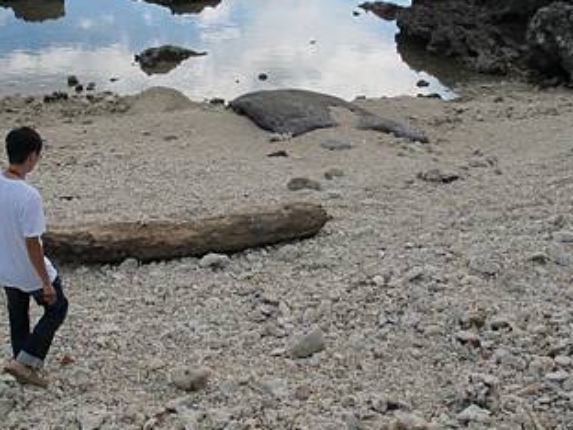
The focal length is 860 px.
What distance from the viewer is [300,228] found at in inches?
364

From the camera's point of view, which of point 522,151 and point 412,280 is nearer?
point 412,280

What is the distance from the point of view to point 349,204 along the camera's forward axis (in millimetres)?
10634

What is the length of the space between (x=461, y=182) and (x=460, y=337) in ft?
17.2

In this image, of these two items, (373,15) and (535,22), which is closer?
(535,22)

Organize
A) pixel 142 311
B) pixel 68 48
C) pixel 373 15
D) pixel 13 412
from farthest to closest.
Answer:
pixel 373 15 > pixel 68 48 > pixel 142 311 > pixel 13 412

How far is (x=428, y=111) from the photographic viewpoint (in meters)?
17.7

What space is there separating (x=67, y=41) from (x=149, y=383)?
18.7 metres

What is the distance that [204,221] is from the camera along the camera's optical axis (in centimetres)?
898

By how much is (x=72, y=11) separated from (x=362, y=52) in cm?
972

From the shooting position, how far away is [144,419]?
5812 mm

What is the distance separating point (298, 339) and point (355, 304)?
0.84 metres

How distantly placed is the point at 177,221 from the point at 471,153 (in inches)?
276

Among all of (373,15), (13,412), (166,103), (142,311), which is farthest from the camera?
(373,15)

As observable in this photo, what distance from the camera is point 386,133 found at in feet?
51.0

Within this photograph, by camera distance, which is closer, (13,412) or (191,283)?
(13,412)

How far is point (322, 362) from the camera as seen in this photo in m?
6.60

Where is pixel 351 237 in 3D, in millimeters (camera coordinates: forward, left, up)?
(9397, -697, -242)

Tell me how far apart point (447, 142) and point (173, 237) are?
25.9 feet

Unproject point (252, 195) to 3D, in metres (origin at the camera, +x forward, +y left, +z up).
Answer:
(11.29, 0.45, 0.26)

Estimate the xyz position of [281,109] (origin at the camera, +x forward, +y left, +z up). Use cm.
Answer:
(1614, 9, 199)

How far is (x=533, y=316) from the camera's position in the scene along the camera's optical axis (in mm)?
6940

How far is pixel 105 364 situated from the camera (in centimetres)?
665
